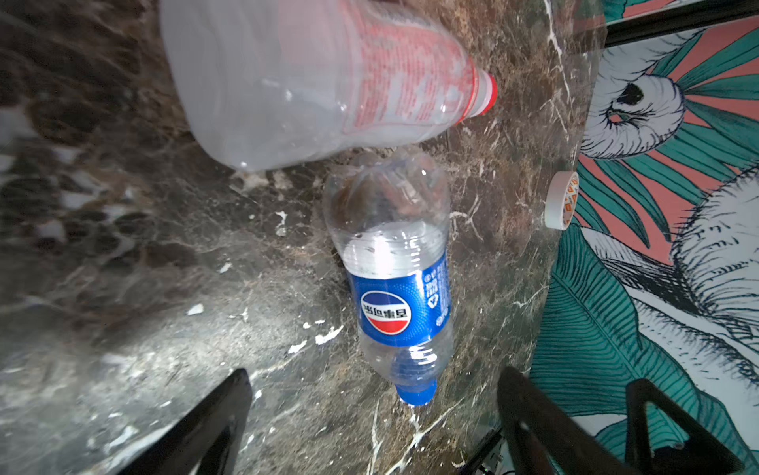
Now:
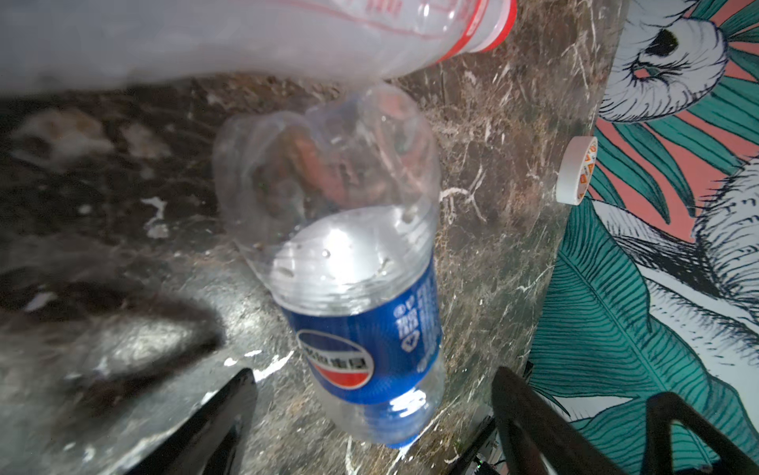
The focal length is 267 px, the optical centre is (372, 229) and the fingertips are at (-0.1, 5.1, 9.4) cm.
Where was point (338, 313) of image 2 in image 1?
[390, 276]
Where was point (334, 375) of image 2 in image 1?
[384, 323]
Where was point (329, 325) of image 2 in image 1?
[384, 286]
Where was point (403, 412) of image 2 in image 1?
[423, 361]
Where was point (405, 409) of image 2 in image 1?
[424, 358]
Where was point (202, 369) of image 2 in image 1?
[291, 327]
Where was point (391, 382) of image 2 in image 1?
[420, 328]
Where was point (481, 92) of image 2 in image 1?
[475, 141]
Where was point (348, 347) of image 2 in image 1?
[396, 301]
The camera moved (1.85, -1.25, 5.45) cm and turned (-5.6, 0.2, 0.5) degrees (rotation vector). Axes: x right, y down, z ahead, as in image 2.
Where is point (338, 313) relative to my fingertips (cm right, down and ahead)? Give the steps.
Same point in image 1: (390, 276)
Lens distortion: small
With the camera's turn undone = (390, 276) rotated by (5.6, -0.2, -0.5) degrees = (389, 249)
Parallax in y = 249 - 313 = -64 px
Pixels from centre = 249 - 229 = 20 px
Depth = (focal length * move down - pixels from centre * move ahead) / parallax = (267 * (-1.25) - 20 * 5.45) / (-64) = (-333.75 - 109) / (-64) = -442.75 / (-64) = 6.9 cm
Right of the camera: about -0.9 cm
Down from the camera: about 2.0 cm
From the fingertips = (right, down, depth) - fingertips = (-0.9, 2.0, 6.9) - (-0.1, 5.1, 9.4) = (-0.8, -3.1, -2.5) cm
Between the fingers? no
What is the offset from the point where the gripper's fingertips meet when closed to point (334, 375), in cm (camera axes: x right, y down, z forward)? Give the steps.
Same point in image 1: (384, 323)
Lens distortion: small
With the camera's turn undone = (384, 323) rotated by (5.6, -0.2, -0.5) degrees = (383, 294)
Parallax in y = 294 - 375 = -81 px
Pixels from centre = 294 - 229 = 65 px
Depth = (focal length * move down - pixels from centre * move ahead) / parallax = (267 * (-1.25) - 65 * 5.45) / (-81) = (-333.75 - 354.25) / (-81) = -688 / (-81) = 8.5 cm
Right of the camera: about -1.2 cm
Down from the camera: about 4.3 cm
From the fingertips = (right, down, depth) - fingertips = (-1.2, 4.3, 8.5) - (-0.1, 5.1, 9.4) = (-1.1, -0.8, -0.9) cm
Between the fingers? maybe
